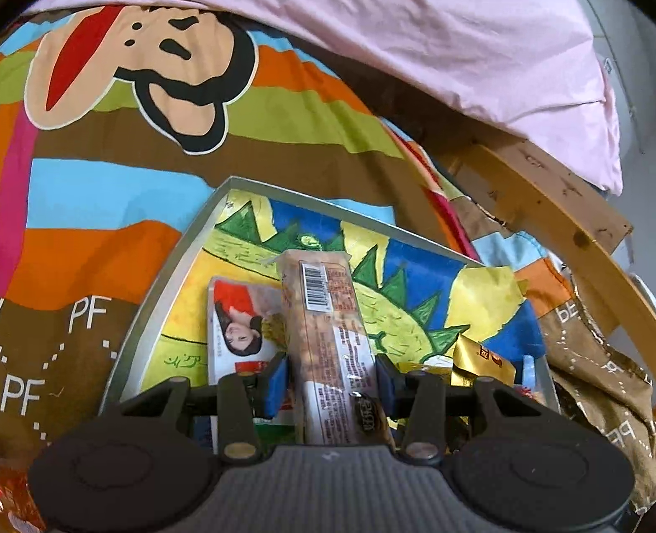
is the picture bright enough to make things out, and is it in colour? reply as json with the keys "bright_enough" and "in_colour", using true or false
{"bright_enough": true, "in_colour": true}
Could you work out the distance between the grey tray near [160, 304] and the spot at [289, 319]?
9.7 cm
Give me the depth of the grey tray near [160, 304].
18.1 cm
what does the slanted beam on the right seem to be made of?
it looks like it's made of wood.
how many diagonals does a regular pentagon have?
a regular pentagon has five diagonals.
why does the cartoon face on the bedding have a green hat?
the cartoon face's hat is actually red, not green.
How far does the spot near [240, 329] sit from the long snack bar near [328, 329]?
7.9 cm
